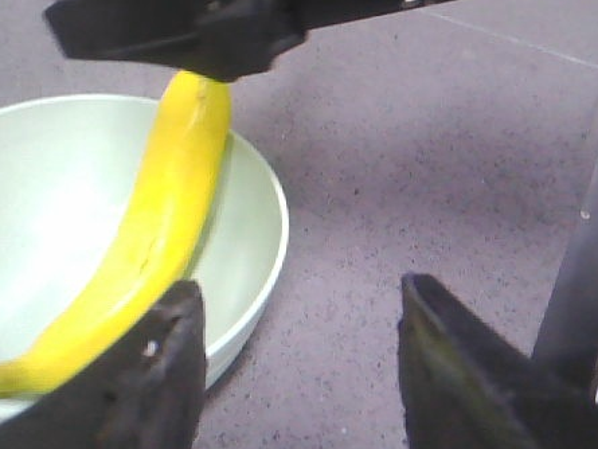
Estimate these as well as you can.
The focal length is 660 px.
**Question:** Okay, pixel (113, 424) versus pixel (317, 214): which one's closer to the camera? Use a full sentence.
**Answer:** Of pixel (113, 424) and pixel (317, 214), the lower depth value goes to pixel (113, 424).

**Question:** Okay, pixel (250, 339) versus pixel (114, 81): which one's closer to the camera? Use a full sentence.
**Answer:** Of pixel (250, 339) and pixel (114, 81), the lower depth value goes to pixel (250, 339).

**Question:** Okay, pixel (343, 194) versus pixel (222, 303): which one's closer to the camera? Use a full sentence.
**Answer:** Of pixel (343, 194) and pixel (222, 303), the lower depth value goes to pixel (222, 303).

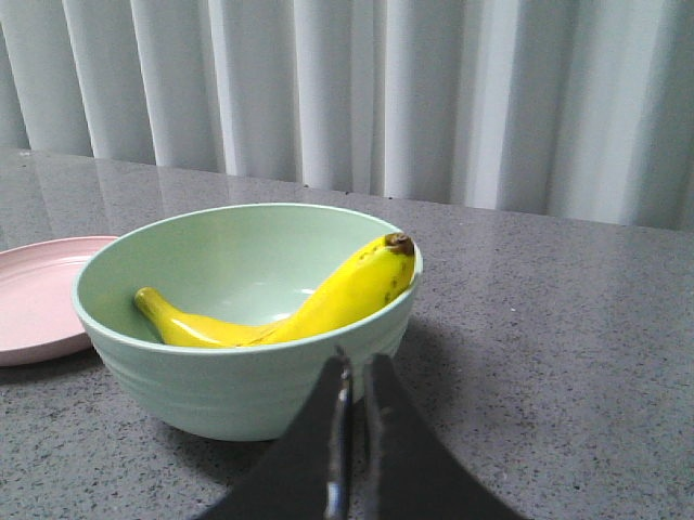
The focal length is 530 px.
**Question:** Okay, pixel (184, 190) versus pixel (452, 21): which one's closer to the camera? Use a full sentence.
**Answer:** Of pixel (184, 190) and pixel (452, 21), the lower depth value goes to pixel (452, 21).

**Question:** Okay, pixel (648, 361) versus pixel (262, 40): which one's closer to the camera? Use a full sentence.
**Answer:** Of pixel (648, 361) and pixel (262, 40), the lower depth value goes to pixel (648, 361).

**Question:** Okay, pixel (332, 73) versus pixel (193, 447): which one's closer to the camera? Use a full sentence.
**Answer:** Of pixel (332, 73) and pixel (193, 447), the lower depth value goes to pixel (193, 447).

